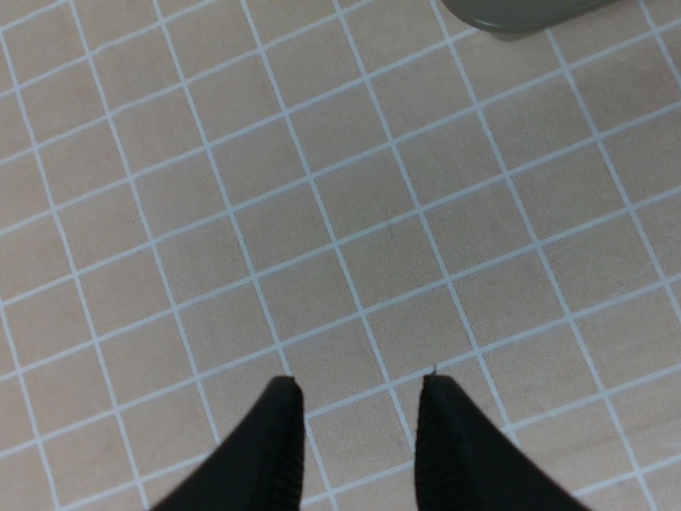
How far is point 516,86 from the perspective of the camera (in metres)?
0.334

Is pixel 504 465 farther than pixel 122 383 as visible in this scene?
No

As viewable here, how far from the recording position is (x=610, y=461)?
30.5 centimetres

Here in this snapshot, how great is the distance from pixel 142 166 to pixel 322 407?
16.7 centimetres

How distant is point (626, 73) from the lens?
0.326m

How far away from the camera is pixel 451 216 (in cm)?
33.1

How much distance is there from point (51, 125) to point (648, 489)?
0.370 metres

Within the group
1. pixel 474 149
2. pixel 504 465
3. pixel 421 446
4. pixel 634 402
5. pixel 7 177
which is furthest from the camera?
pixel 7 177

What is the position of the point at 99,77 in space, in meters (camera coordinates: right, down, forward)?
(-0.139, -0.103, 0.373)

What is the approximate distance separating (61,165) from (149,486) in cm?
18.6

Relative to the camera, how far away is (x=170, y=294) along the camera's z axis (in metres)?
0.350

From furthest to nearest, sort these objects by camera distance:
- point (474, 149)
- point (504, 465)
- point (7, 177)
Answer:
point (7, 177)
point (474, 149)
point (504, 465)

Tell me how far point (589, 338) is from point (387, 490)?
125mm

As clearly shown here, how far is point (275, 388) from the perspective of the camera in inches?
4.15

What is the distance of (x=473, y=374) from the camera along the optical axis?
0.320 metres

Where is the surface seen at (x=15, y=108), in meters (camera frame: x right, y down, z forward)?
(-0.190, -0.086, 0.380)

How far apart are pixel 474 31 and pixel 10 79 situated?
269 millimetres

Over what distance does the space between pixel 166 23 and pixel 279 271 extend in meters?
0.159

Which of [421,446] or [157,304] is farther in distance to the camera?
[157,304]

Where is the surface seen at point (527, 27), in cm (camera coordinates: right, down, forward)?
(9.5, -11.7, 32.9)

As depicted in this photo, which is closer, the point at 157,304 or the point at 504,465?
the point at 504,465

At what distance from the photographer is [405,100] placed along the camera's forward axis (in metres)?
0.343

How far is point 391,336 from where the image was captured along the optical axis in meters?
0.328
